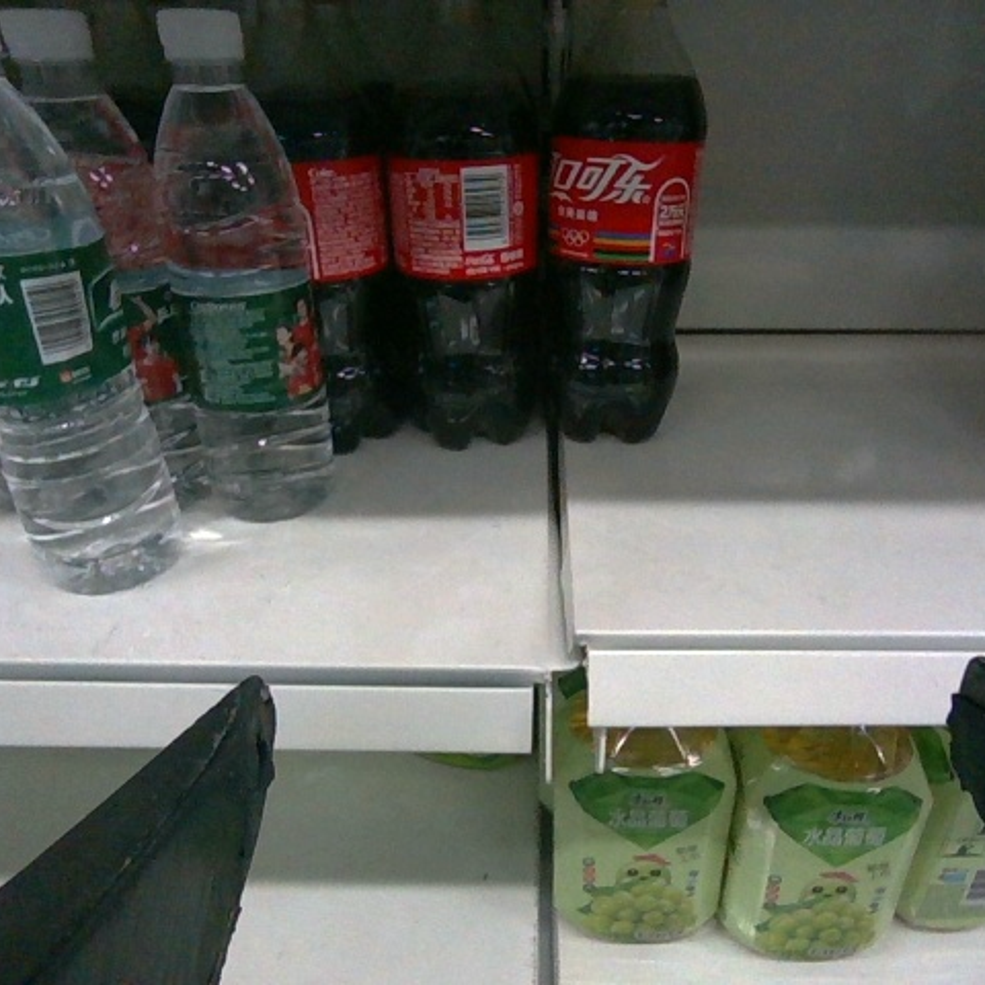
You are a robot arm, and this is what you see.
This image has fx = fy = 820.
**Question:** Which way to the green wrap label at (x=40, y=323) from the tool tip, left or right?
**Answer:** Left

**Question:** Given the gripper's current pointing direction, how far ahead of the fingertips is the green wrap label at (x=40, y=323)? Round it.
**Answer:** 21 centimetres

